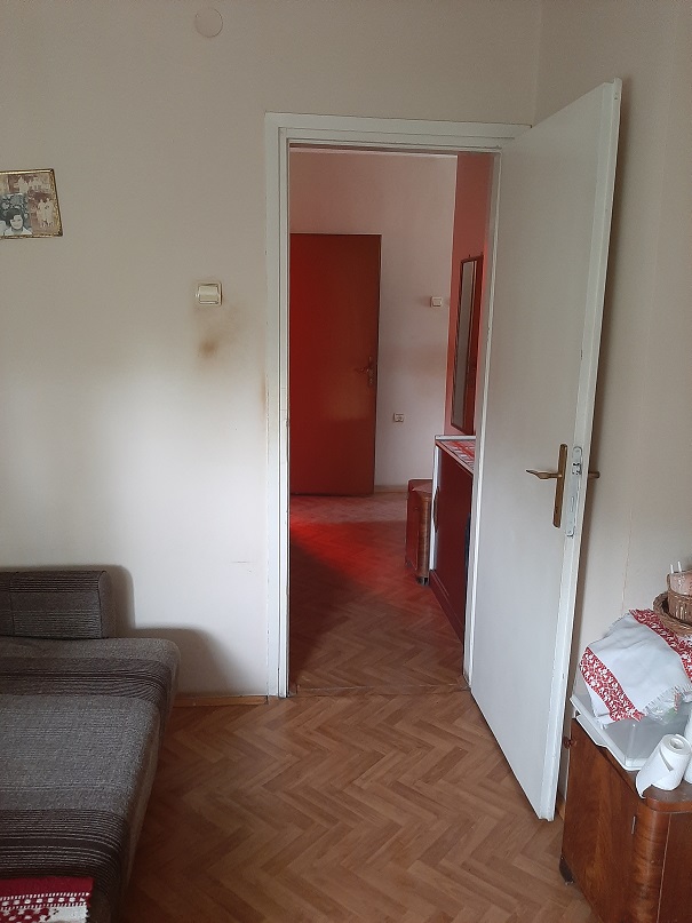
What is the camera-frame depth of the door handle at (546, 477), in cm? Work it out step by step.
Edges: (563, 443), (555, 527)
Real size across the view ≈ 23.3 cm
Apparent size = √((563 − 555)² + (527 − 443)²) = 84 px
Focal length ≈ 690 px
Distance from the camera = focal length × real size / apparent size = 690 × 23.3 / 84 = 191.4 cm
